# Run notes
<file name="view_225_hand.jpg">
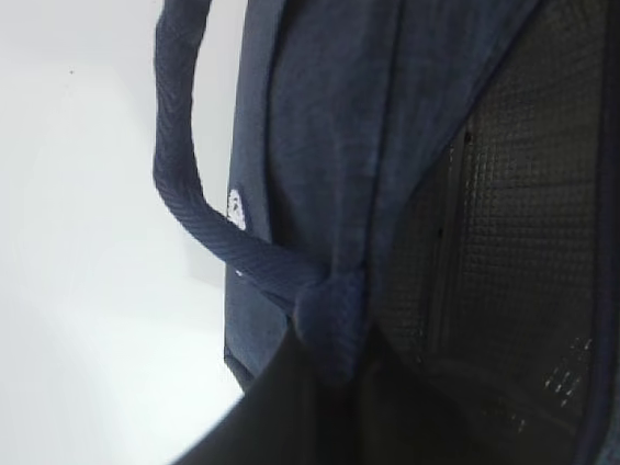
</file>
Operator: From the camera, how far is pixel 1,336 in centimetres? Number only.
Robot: 35.2
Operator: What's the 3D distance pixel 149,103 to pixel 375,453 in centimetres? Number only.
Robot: 30.3
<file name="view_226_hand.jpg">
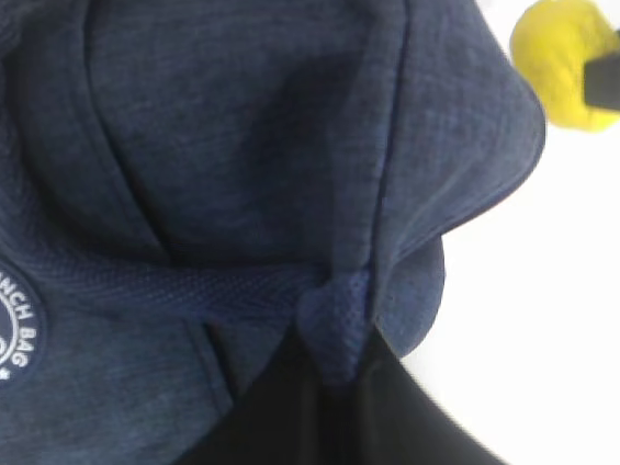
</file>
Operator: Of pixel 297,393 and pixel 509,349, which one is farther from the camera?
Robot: pixel 509,349
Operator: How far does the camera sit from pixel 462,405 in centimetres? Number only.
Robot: 34.4
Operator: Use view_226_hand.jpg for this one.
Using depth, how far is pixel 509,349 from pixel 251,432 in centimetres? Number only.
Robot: 31.6
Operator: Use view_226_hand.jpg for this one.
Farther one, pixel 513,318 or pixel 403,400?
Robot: pixel 513,318
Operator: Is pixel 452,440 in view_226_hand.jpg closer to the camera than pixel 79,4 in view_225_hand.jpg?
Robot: Yes.
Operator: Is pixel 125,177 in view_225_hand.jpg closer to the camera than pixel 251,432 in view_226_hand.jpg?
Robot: No.
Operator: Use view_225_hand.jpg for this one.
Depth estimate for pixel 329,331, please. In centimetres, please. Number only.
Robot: 9.8
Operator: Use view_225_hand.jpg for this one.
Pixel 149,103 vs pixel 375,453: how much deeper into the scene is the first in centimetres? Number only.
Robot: 26.2
